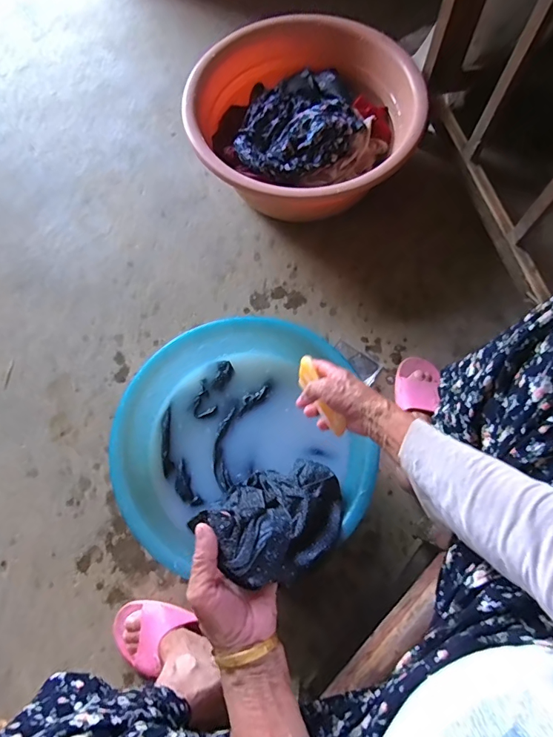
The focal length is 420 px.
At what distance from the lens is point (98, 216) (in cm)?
91.1

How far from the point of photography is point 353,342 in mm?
808

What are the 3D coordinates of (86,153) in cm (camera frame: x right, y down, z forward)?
(-44.6, -50.4, 98.4)

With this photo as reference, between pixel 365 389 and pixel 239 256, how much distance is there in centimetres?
50.3

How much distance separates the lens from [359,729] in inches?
14.24

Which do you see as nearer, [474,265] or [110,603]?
[110,603]

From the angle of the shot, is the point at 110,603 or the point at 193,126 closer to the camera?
the point at 110,603

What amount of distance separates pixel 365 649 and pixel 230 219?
0.800m

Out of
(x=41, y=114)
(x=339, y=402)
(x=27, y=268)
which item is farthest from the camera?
(x=41, y=114)

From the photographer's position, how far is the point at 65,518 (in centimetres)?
71.3

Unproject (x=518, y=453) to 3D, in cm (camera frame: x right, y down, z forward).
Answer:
(22.5, 7.9, 38.9)

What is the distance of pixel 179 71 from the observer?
43.03 inches

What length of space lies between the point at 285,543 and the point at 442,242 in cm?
68.3

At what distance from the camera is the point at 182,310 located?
840 mm

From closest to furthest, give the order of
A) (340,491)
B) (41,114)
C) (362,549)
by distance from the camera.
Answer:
(340,491)
(362,549)
(41,114)

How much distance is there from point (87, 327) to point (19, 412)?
7.85 inches

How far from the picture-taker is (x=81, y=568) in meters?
0.690

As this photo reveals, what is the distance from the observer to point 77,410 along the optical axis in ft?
2.551

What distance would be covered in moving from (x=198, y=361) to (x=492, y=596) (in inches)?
20.34

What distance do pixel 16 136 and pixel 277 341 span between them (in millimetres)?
859

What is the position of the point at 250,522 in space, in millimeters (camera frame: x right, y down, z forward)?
(-23, 141, 384)

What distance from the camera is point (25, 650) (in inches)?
25.51

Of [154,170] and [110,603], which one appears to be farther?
[154,170]
